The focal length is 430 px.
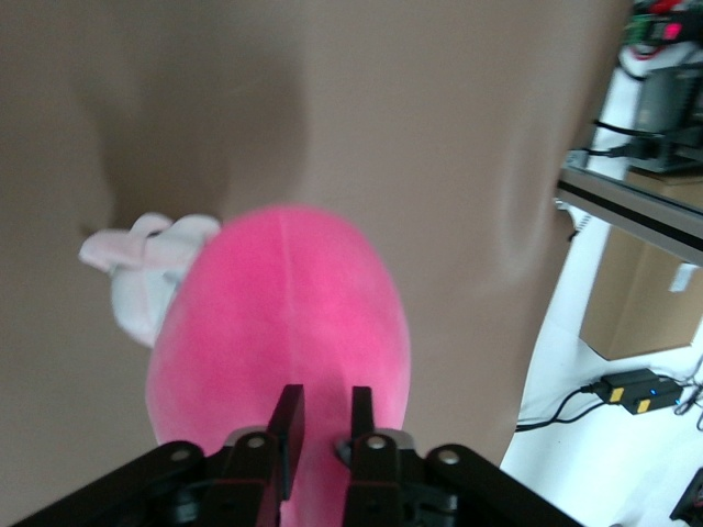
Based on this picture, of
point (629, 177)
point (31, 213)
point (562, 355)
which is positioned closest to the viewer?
point (31, 213)

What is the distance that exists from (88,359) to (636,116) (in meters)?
0.773

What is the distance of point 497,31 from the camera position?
471mm

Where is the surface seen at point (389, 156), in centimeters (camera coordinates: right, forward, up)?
(4.1, 50.3, 13.2)

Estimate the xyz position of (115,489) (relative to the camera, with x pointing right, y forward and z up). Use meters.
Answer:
(-0.056, 0.099, -0.052)

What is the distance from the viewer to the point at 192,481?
10.7 centimetres

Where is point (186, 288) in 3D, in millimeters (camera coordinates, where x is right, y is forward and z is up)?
(-79, 198, -9)

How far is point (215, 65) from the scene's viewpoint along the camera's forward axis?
42.5 centimetres

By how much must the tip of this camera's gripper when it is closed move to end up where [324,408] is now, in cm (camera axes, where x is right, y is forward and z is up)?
(-0.1, -0.6, 1.0)

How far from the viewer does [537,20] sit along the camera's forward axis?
476mm

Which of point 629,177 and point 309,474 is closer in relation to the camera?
point 309,474

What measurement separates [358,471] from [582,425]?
2.874 ft

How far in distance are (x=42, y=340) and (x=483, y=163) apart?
1.891ft

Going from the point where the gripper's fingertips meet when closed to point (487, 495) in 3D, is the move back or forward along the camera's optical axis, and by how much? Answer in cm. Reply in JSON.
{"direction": "back", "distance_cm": 6.9}

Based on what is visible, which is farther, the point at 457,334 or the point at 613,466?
the point at 613,466

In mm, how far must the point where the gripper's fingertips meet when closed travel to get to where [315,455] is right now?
16

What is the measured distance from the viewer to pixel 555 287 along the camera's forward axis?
64.5 centimetres

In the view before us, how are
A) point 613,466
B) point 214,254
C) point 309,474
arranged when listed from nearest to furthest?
point 309,474, point 214,254, point 613,466

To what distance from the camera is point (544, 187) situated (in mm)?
570

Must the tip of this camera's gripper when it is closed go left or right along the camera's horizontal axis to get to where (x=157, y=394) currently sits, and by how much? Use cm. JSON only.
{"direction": "left", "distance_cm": 7.3}

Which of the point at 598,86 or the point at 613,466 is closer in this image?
the point at 598,86

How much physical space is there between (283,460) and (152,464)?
1.43 inches

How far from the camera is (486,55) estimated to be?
0.481m

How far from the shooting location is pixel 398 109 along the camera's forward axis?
483 mm

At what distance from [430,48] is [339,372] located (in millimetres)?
418

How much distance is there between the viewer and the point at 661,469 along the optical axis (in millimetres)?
938

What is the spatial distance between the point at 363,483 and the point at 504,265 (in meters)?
0.555
